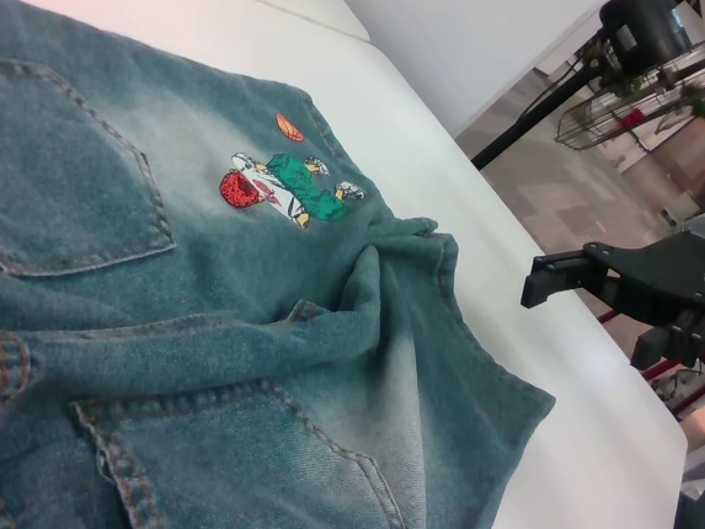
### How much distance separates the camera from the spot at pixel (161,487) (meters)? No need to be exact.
0.21

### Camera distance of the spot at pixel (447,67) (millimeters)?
1017

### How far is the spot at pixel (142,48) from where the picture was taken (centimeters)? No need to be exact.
40

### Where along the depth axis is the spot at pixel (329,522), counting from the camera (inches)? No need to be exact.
10

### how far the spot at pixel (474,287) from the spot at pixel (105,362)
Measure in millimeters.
481

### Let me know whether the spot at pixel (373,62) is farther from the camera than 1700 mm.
No

